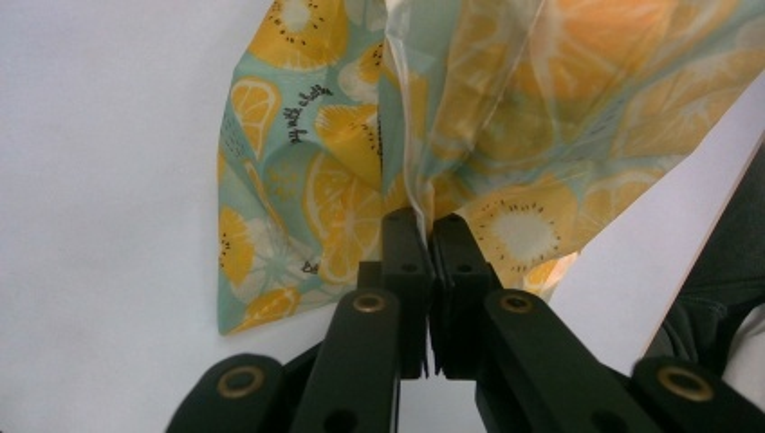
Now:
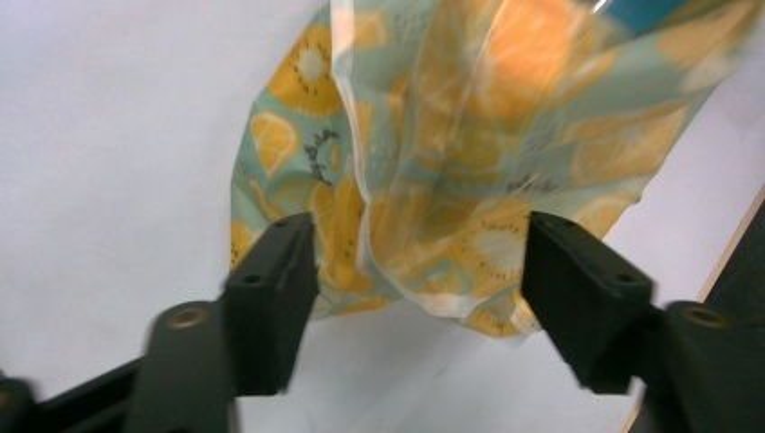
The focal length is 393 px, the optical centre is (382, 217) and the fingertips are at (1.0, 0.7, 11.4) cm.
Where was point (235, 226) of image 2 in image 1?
[226, 214]
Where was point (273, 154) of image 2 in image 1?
[254, 128]
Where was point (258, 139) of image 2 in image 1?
[239, 114]
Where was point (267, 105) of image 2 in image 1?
[248, 69]
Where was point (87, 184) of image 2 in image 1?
[37, 169]
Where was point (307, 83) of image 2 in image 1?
[292, 35]
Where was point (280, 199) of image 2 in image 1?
[275, 182]
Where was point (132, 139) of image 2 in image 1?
[87, 114]
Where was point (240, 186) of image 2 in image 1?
[235, 170]
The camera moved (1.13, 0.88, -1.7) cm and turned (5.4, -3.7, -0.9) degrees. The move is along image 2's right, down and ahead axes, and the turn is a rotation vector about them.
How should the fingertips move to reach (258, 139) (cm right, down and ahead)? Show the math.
Same point in image 1: (239, 114)
Lens distortion: small
Corrected for the turn = (239, 114) rotated by (-5.4, 3.7, 0.9) degrees = (271, 153)
Parallax in y = 153 − 139 = 14 px
Pixels from centre = 153 − 217 = -64 px
Depth = (focal length × move down − pixels from centre × move ahead) ÷ parallax = (393 × 0.88 − (-64) × (-1.7)) ÷ 14 = (345.84 − 108.8) ÷ 14 = 237.04 ÷ 14 = 16.9 cm
Right of the camera = (x − centre x) × depth ÷ focal length = (258 − 382) × 16.9 ÷ 393 = -5.3 cm
Down from the camera = (y − centre y) × depth ÷ focal length = (139 − 217) × 16.9 ÷ 393 = -3.4 cm
Offset = (right, down, depth) − fingertips = (-5.3, -3.4, 16.9) − (1.0, 0.7, 11.4) = (-6.3, -4.1, 5.5) cm
If I closed now, would that point be between the fingertips? no
